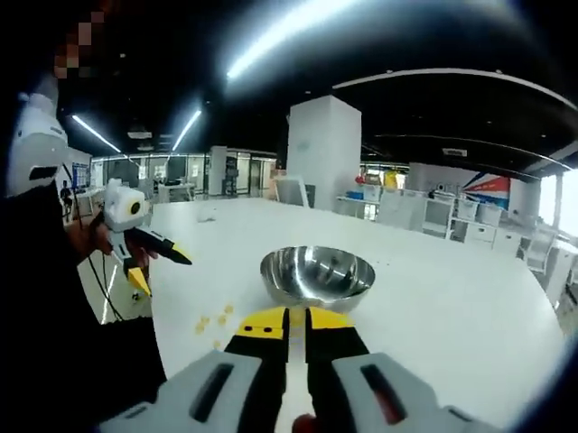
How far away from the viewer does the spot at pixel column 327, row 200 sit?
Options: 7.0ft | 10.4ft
10.4ft
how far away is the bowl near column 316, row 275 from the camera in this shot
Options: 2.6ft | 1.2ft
1.2ft
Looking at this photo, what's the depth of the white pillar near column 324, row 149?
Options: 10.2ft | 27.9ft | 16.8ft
10.2ft
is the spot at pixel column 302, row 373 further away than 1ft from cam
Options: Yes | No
No
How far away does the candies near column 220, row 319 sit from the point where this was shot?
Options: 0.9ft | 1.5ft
0.9ft
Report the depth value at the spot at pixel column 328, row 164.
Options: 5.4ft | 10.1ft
10.1ft
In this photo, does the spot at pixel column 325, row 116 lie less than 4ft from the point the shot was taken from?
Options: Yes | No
No
